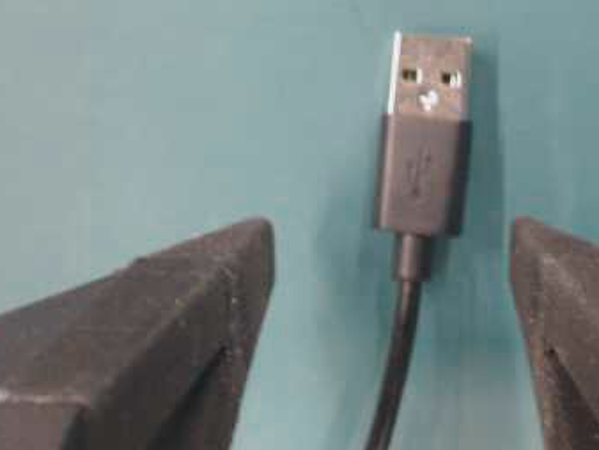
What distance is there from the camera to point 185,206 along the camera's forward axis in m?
0.176

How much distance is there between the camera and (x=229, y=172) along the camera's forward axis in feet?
0.574

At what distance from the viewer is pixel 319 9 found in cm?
17.1

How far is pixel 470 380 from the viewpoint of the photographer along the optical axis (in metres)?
0.170

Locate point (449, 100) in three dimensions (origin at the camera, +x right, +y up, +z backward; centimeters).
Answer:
(2.1, 1.7, -15.8)

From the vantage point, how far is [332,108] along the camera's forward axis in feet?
0.562

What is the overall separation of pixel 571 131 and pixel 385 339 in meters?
0.041

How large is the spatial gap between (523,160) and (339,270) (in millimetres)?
32

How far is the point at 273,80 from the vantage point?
17.3 cm

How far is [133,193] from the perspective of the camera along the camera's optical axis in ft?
0.584

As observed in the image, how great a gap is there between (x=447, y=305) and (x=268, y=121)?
0.126 feet

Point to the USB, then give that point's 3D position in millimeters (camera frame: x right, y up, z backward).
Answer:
(424, 139), at (17, 12, -157)

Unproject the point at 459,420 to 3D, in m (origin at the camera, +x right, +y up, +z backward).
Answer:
(0.024, -0.029, -0.171)

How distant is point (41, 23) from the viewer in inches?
7.05
